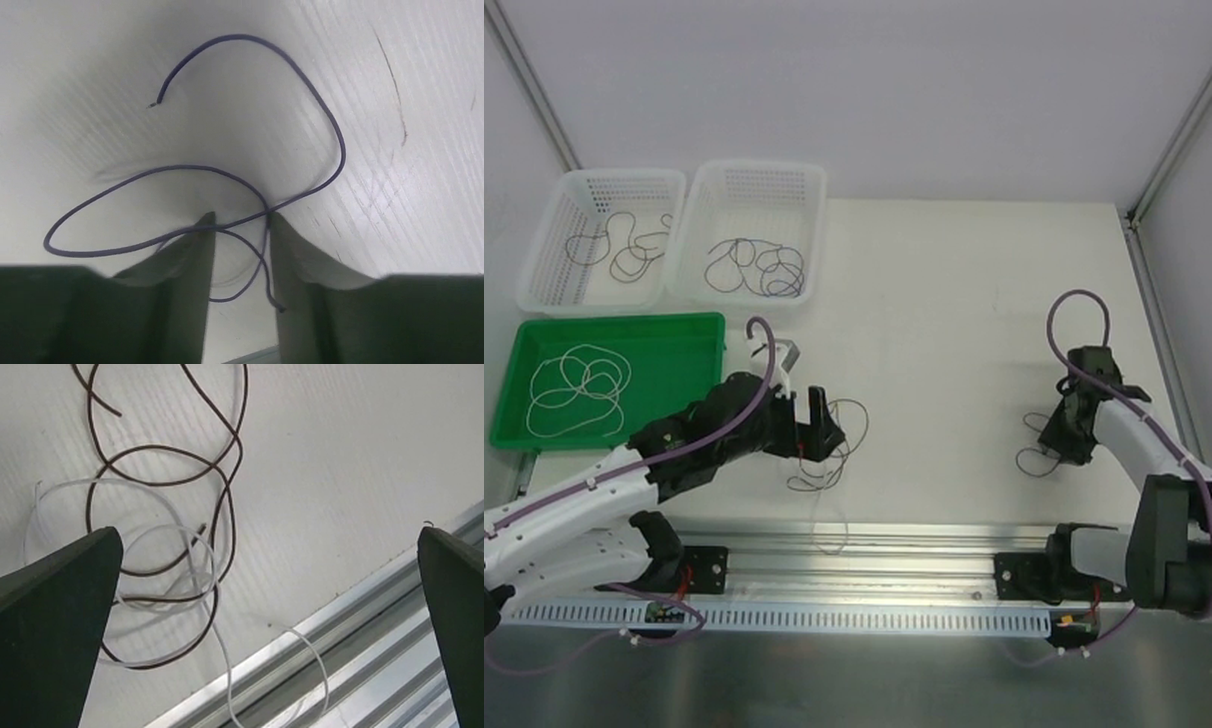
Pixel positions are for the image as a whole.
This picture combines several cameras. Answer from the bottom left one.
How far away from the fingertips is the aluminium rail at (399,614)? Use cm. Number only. 22
